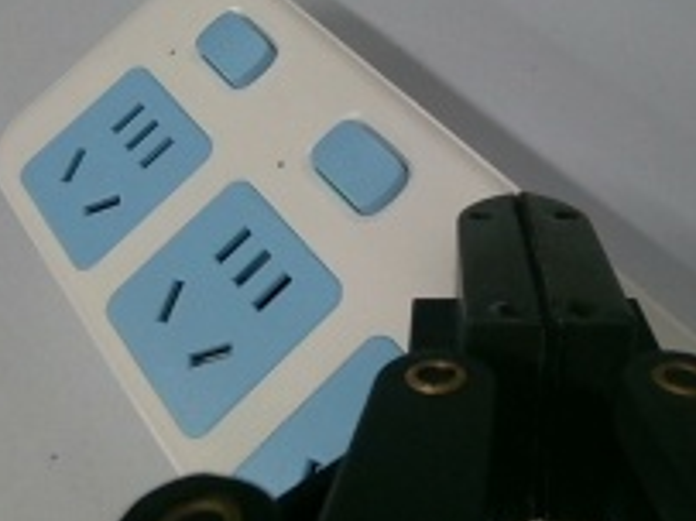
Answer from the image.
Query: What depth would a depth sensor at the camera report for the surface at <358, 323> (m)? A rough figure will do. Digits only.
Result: 0.12
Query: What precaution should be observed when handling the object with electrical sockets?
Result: Keep it dry and avoid its slots.
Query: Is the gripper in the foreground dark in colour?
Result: Yes, the gripper in the foreground is dark in colour.
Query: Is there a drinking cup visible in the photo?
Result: No, there is not.
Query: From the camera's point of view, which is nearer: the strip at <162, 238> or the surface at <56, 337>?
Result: strip at <162, 238>
